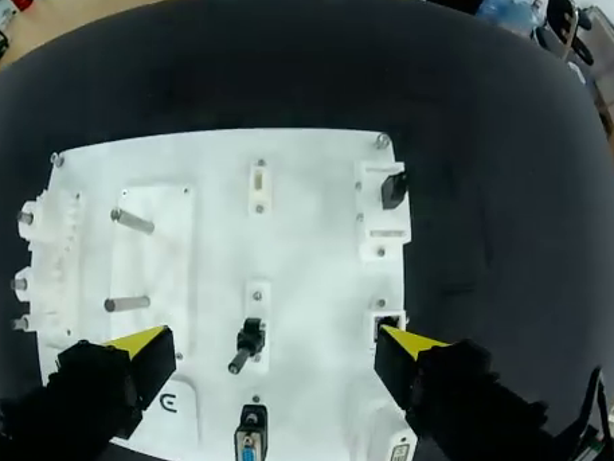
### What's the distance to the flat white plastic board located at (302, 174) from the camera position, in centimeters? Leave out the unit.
18.7

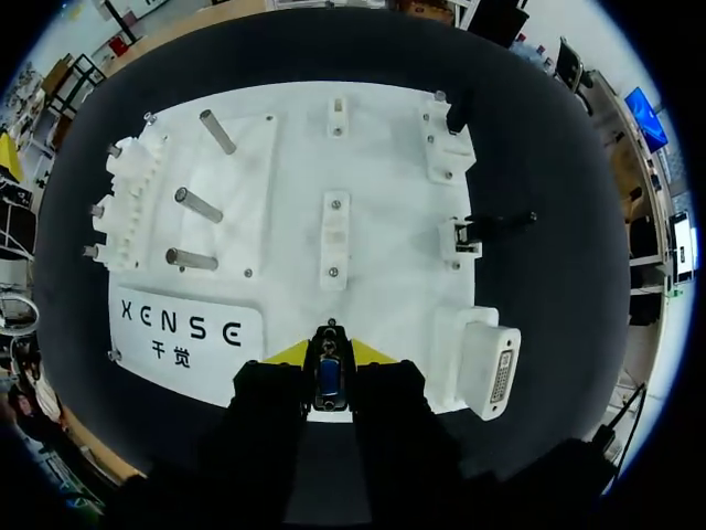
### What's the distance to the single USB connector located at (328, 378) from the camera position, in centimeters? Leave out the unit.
8.8

